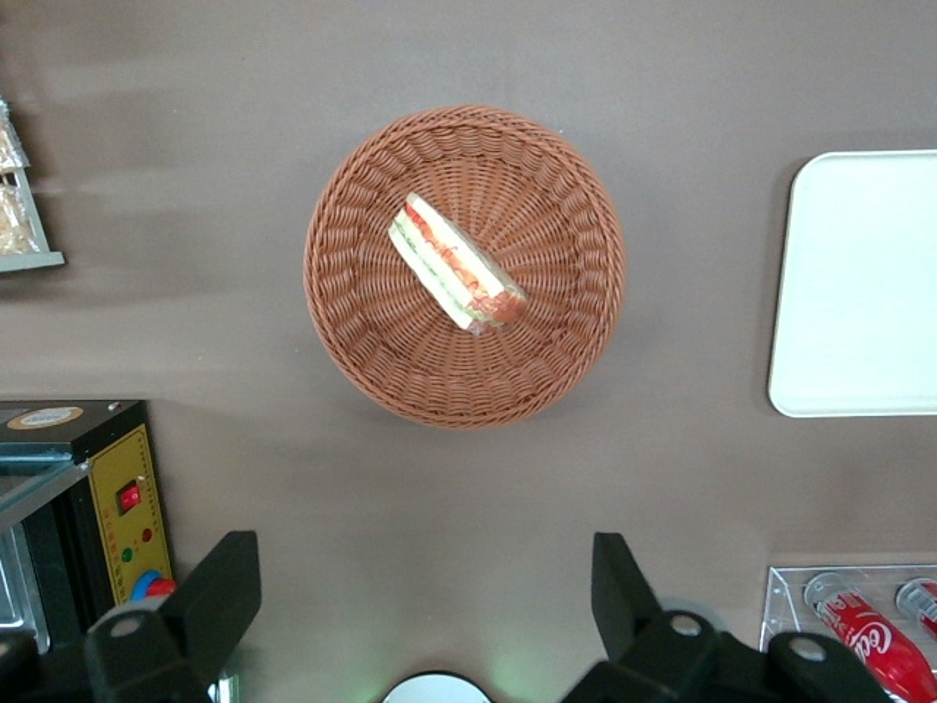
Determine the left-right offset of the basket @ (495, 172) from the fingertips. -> 3.6 cm to the right
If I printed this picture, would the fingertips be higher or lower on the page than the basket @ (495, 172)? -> lower
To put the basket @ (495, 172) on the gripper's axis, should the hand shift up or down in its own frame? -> up
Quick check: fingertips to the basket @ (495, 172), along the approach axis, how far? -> 40.4 cm
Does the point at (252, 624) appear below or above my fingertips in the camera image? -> below
